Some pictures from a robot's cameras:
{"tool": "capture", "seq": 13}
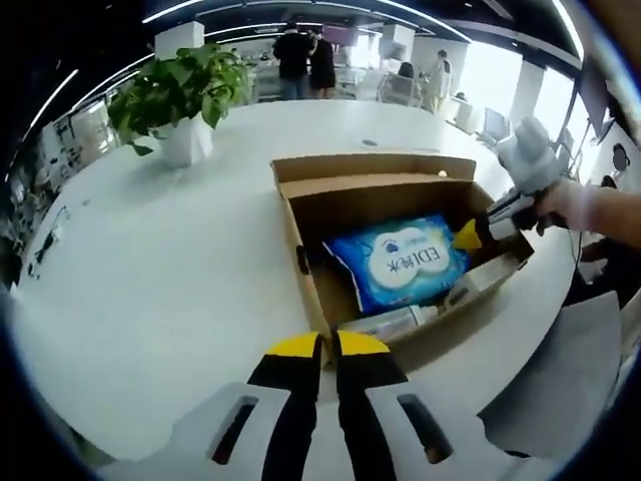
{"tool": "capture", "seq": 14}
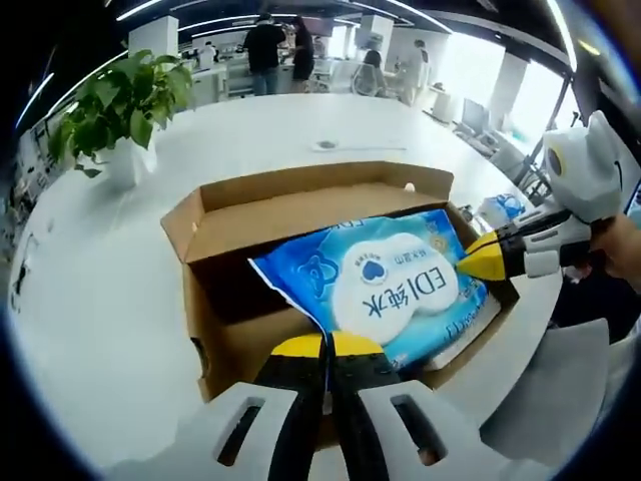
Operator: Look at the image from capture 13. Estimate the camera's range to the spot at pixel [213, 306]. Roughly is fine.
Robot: I'd estimate 8 inches.
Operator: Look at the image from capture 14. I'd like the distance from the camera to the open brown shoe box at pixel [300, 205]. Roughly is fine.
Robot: Around 10 inches.
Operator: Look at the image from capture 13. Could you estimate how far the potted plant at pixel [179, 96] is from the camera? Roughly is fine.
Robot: The potted plant at pixel [179, 96] sits about 10 inches away.
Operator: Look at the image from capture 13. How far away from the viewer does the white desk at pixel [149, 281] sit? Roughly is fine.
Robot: It's about 9 inches away.
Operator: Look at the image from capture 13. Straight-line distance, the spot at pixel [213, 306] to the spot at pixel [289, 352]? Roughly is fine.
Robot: Just about 7 inches.
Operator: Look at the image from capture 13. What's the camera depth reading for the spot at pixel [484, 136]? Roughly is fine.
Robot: 75 inches from the camera.
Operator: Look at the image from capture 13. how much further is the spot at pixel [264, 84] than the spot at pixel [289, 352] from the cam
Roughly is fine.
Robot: About 87 inches.
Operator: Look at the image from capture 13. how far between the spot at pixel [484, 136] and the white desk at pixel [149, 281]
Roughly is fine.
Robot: Best guess: 123 inches.
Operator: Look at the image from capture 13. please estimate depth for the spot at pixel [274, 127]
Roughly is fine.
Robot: Its depth is about 23 inches.
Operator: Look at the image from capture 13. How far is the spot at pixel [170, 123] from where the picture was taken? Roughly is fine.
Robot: It's about 12 inches away.
